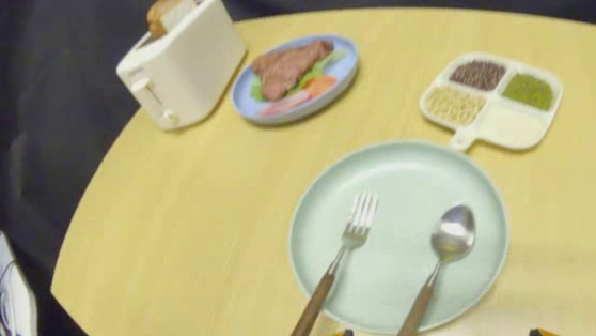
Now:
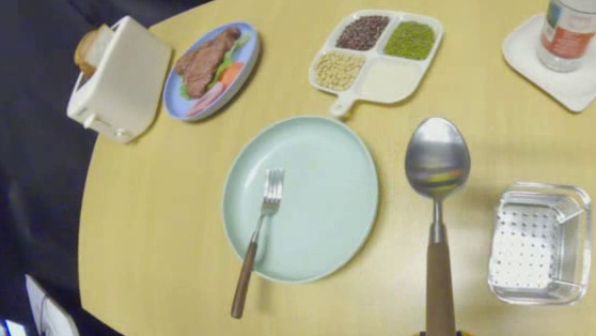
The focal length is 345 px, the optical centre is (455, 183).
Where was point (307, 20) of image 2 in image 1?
[411, 53]
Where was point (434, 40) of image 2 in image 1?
[554, 95]
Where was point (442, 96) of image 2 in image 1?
[563, 152]
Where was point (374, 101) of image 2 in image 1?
[495, 143]
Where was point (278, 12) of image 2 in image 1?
[375, 39]
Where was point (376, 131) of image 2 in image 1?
[496, 174]
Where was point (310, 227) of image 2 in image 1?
[405, 270]
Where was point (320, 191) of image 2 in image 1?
[426, 229]
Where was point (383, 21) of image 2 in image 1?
[500, 68]
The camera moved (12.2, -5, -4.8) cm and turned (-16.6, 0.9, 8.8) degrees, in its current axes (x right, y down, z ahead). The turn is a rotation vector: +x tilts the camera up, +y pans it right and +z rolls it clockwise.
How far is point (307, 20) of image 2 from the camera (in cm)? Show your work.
In image 1: (411, 53)
Lens distortion: too large to triangulate
Depth ≈ 46.6 cm
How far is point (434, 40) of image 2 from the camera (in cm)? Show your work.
In image 1: (554, 95)
Lens distortion: too large to triangulate
Depth ≈ 42.2 cm
